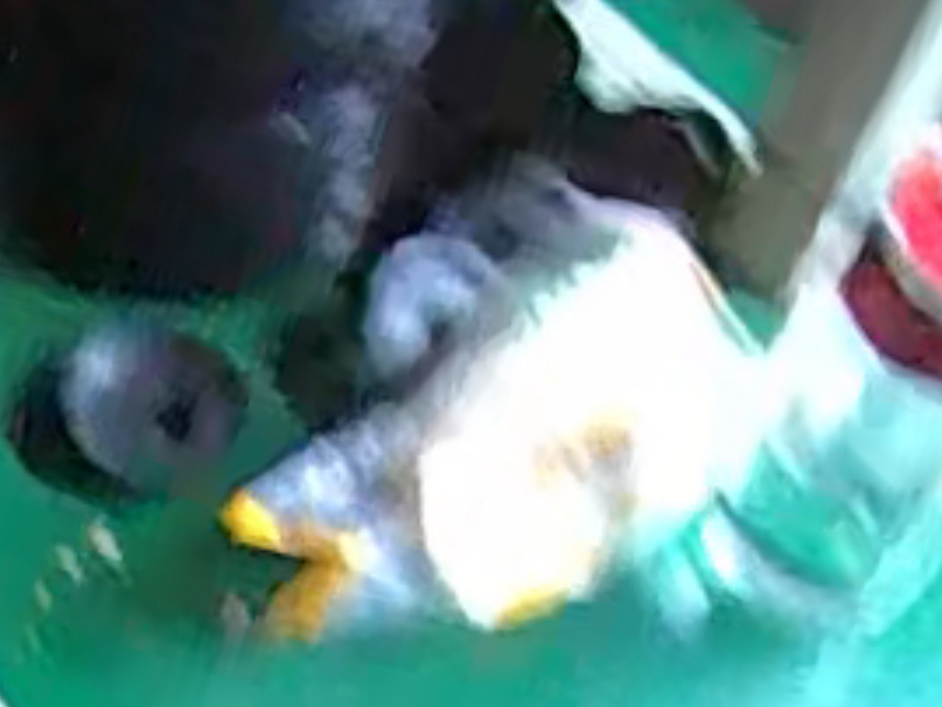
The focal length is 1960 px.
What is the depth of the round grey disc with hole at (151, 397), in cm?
64.0
